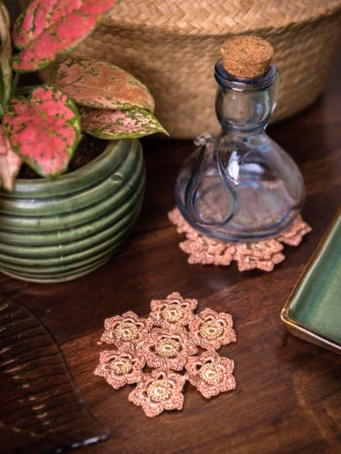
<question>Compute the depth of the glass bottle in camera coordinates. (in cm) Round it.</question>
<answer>Somewhere near 83cm.</answer>
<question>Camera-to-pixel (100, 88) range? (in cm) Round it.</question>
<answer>Depth: 75cm.</answer>
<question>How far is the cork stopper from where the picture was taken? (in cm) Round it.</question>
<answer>It's 74cm away.</answer>
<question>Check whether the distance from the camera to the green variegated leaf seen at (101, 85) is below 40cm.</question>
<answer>No.</answer>
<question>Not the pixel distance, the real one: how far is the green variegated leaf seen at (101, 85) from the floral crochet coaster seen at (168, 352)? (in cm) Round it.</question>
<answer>roughly 20cm</answer>
